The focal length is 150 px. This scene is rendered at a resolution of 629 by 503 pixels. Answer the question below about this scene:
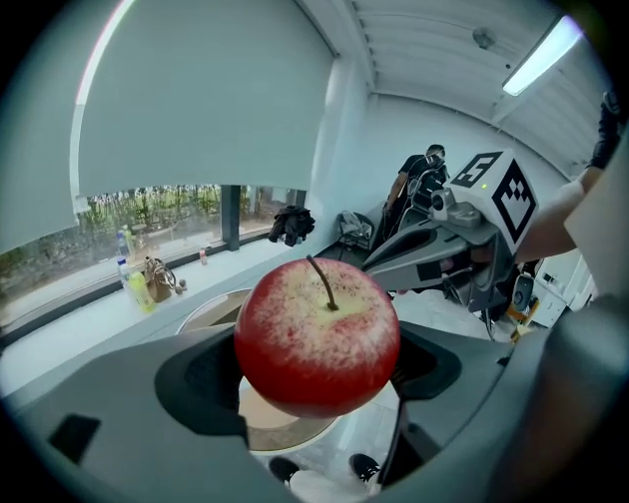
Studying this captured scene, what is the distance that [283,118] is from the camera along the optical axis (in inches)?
38.68

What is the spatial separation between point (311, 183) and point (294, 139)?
0.609m

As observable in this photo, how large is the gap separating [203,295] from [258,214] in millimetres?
964

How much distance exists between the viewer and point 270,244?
4.635ft

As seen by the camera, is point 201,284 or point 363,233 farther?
point 363,233

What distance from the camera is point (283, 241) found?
153.1 cm

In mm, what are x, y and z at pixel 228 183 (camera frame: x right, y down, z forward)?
(-552, -438, 843)

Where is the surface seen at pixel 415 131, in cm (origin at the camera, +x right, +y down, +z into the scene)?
(167.8, -200.9, 182.2)

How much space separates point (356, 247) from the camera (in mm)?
2856

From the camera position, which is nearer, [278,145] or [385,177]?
[278,145]

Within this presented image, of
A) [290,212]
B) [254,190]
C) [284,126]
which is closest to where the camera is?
[284,126]

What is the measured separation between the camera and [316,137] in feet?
4.882

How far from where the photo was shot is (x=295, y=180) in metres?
1.446

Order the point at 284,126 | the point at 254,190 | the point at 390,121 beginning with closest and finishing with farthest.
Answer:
the point at 284,126 < the point at 254,190 < the point at 390,121

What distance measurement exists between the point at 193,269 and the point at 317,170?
161.4 cm

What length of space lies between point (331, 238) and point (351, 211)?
0.672 metres

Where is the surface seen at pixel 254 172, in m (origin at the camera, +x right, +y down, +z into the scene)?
(-0.442, -0.581, 0.989)

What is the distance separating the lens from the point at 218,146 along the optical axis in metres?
0.680

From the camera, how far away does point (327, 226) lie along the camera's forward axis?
2.136m

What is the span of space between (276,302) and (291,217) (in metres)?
1.573

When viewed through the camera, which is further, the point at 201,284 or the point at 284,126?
the point at 284,126

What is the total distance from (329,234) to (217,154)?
184.8 cm

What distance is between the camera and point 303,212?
5.442ft
